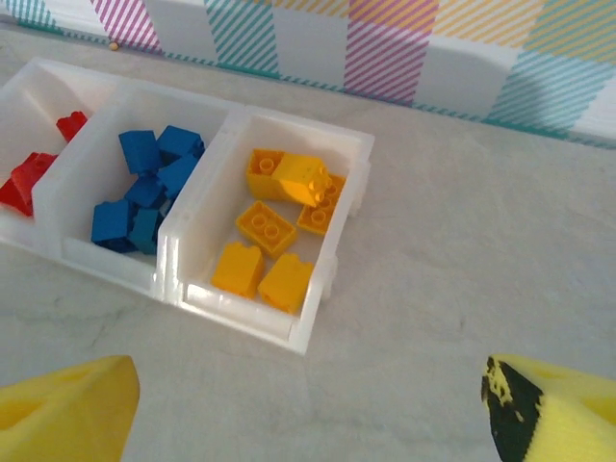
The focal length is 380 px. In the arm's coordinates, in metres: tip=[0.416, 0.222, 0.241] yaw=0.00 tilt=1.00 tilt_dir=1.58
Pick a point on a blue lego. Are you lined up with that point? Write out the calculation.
Blue lego: pixel (112, 221)
Spot straight below the gripper: (315, 430)
Offset right in the image ~ -0.180 m
Offset up in the image ~ 0.168 m
Image right, in the arm's axes = (cos(yaw), sin(yaw)) = (cos(0.00), sin(0.00)) = (1.000, 0.000)
Image up, in the arm's axes = (-sin(yaw), cos(yaw)) = (0.000, 1.000)
Move = offset right * image right + offset up * image up = -0.180 * (1.000, 0.000) + 0.168 * (0.000, 1.000) = (-0.180, 0.168) m
Target = tip + move = (0.416, 0.222) + (-0.180, 0.168) = (0.236, 0.390) m
Distance to move = sqrt((-0.180)**2 + 0.168**2) = 0.246 m
Lined up (within 0.02 m)? 0.246 >= 0.02, so no
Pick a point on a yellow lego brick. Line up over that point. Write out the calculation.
Yellow lego brick: pixel (241, 269)
Spot straight below the gripper: (315, 430)
Offset right in the image ~ -0.058 m
Offset up in the image ~ 0.118 m
Image right, in the arm's axes = (cos(yaw), sin(yaw)) = (cos(0.00), sin(0.00)) = (1.000, 0.000)
Image up, in the arm's axes = (-sin(yaw), cos(yaw)) = (0.000, 1.000)
Move = offset right * image right + offset up * image up = -0.058 * (1.000, 0.000) + 0.118 * (0.000, 1.000) = (-0.058, 0.118) m
Target = tip + move = (0.416, 0.222) + (-0.058, 0.118) = (0.358, 0.340) m
Distance to move = sqrt((-0.058)**2 + 0.118**2) = 0.131 m
Lined up before the move (within 0.02 m)? 0.131 >= 0.02, so no
